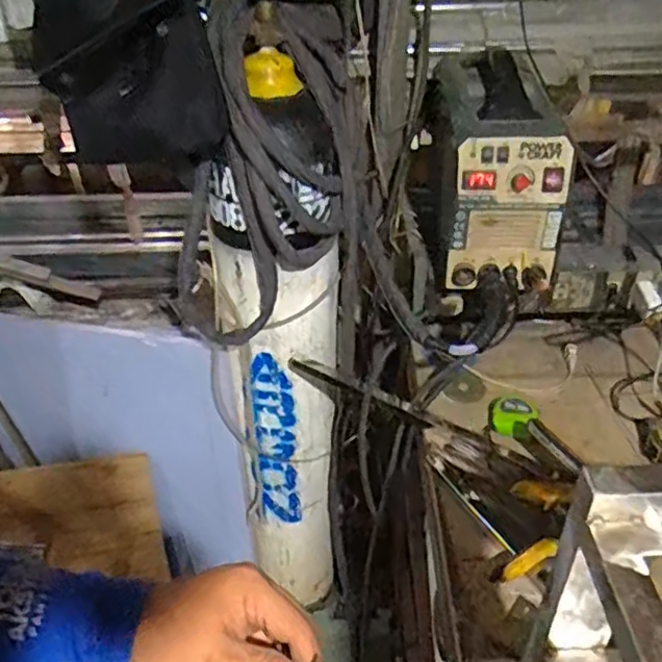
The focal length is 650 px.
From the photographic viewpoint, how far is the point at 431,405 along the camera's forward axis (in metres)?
1.04

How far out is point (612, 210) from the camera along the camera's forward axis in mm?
1740

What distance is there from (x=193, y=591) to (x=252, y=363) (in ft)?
2.43

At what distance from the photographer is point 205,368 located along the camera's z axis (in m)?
1.24

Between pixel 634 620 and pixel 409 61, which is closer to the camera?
pixel 634 620

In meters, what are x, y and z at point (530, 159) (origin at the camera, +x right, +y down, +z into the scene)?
(0.262, -0.225, 0.859)

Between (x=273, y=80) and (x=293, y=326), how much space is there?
39.1cm

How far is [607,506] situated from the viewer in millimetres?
406

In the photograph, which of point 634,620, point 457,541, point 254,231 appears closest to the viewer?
point 634,620

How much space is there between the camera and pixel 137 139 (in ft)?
3.40

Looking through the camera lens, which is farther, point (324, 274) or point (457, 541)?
point (324, 274)

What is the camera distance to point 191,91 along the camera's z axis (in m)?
1.00

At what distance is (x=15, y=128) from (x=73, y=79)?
1.55 metres

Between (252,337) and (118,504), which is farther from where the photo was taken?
(118,504)

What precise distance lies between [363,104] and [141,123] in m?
0.41

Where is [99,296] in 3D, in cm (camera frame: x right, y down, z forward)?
(-56.1, -8.4, 158.3)

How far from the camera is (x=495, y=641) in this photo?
73.6 centimetres

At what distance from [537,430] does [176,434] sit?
77.5 centimetres

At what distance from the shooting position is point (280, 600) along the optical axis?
1.398 ft

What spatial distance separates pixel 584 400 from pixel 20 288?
1.22 m

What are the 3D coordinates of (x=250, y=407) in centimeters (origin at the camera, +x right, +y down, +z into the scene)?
(-15.0, 14.2, 121.7)

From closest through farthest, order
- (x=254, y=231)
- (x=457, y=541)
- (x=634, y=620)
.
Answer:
(x=634, y=620) → (x=457, y=541) → (x=254, y=231)

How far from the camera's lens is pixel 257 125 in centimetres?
94.2
